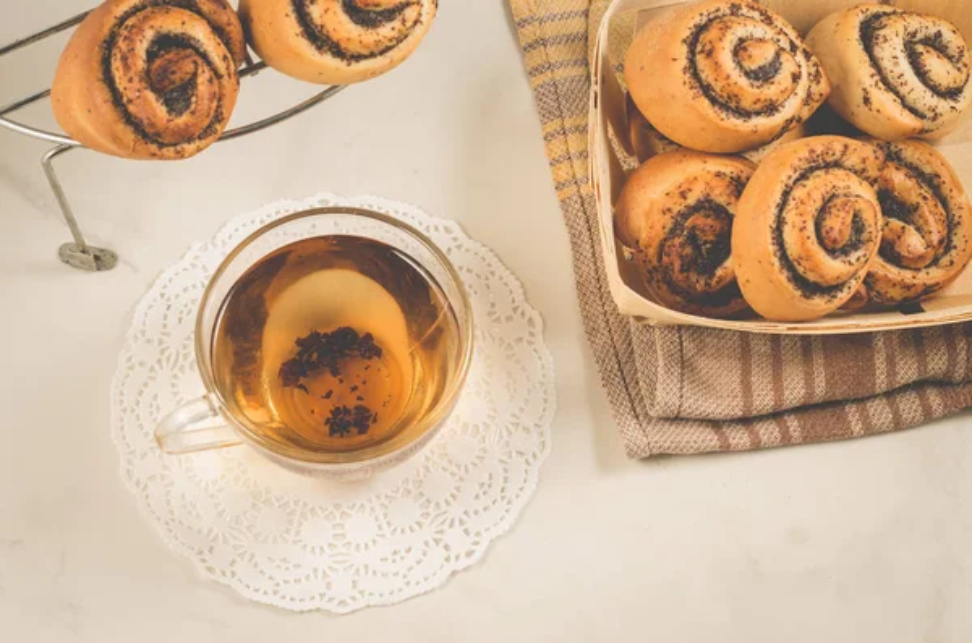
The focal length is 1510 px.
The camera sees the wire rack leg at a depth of 59.1 centimetres.
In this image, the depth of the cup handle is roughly 54.3 centimetres.
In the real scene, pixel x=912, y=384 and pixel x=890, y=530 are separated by 5.9 centimetres, point to point.
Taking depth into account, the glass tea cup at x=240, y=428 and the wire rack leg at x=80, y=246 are 12.4 centimetres apart.
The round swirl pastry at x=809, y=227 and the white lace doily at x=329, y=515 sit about 20.4 centimetres from each other.
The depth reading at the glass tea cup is 51.8 centimetres.
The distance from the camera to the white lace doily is 56.4 centimetres.
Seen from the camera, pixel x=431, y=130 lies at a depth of 63.1 centimetres.
